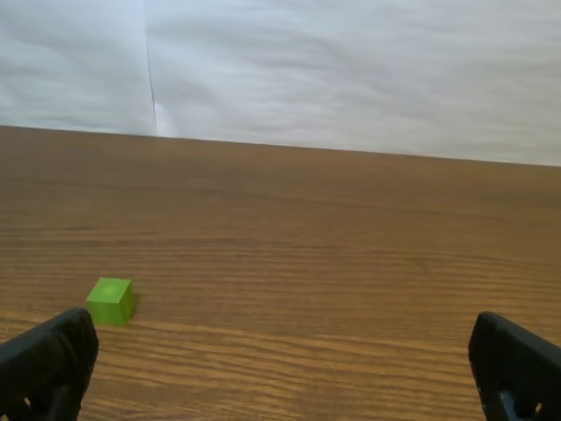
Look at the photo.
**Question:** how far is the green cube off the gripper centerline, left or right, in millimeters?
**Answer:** 140 mm to the left, roughly.

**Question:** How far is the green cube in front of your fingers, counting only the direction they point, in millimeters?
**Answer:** Something like 161 mm.

